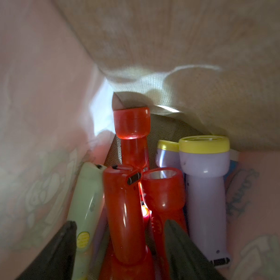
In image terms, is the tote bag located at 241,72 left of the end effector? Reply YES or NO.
NO.
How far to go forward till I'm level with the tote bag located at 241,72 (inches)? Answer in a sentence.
The axial distance from the jaws to the tote bag located at 241,72 is 0.3 in.
